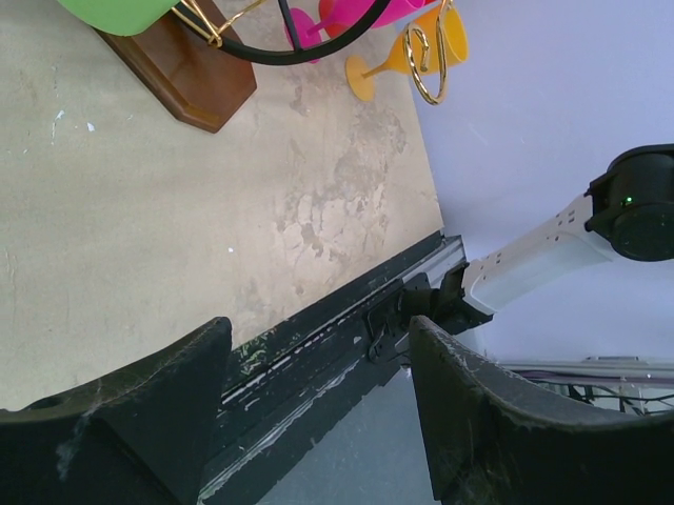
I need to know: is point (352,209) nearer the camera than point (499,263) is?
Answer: No.
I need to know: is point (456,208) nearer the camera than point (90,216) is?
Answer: No.
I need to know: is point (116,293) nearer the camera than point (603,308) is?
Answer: Yes.
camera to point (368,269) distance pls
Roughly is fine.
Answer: 620 mm.
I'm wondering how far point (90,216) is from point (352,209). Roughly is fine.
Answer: 357 mm.
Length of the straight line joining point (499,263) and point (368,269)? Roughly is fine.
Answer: 198 mm.
